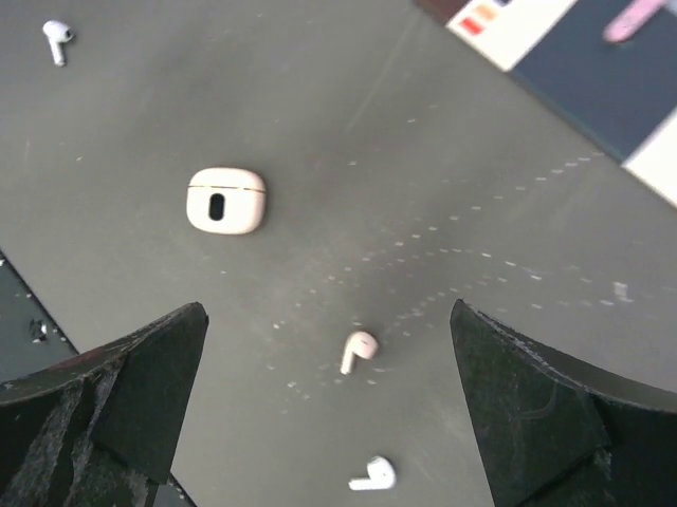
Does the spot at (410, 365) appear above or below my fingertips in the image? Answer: Below.
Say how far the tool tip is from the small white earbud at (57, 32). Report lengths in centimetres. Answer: 34.2
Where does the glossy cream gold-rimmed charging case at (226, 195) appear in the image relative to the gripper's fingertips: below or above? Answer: Above.
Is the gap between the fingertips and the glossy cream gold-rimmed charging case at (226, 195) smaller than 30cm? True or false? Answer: True.
